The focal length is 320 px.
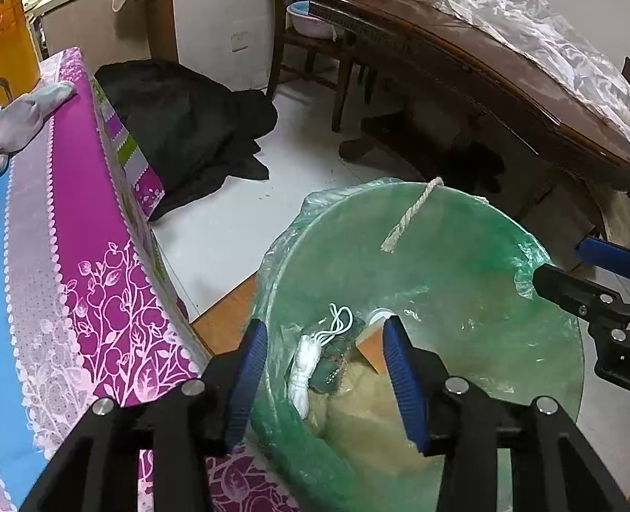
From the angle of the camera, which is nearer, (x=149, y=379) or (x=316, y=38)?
(x=149, y=379)

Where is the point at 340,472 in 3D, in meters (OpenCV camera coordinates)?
(0.012, 0.112, 0.134)

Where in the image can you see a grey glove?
[21, 119]

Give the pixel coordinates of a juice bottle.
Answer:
[3, 37]

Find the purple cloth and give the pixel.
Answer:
(42, 271)

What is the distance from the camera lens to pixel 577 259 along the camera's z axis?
3.669 ft

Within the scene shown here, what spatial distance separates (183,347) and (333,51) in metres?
1.26

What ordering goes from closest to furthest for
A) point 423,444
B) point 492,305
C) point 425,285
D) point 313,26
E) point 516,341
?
point 423,444, point 516,341, point 492,305, point 425,285, point 313,26

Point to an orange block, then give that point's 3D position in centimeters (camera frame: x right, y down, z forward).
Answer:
[369,349], at (5.7, 9.8, 31.4)

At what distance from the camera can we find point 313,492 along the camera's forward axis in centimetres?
12.3

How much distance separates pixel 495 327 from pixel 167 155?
110.0 centimetres

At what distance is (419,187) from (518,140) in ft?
1.11

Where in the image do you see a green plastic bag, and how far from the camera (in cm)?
[349,193], 22.4 cm

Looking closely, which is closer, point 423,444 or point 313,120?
point 423,444

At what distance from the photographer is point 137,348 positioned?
15.6cm

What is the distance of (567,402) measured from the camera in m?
0.16

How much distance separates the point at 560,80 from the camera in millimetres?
445

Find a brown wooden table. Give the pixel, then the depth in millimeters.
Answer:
[476,67], 399 millimeters

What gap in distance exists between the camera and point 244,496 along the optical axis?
12.5cm

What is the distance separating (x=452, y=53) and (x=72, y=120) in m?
0.56

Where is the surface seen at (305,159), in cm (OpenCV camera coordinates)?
(-4.2, -40.6, 128.5)

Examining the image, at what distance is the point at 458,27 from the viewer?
0.50 metres

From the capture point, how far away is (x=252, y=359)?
104mm
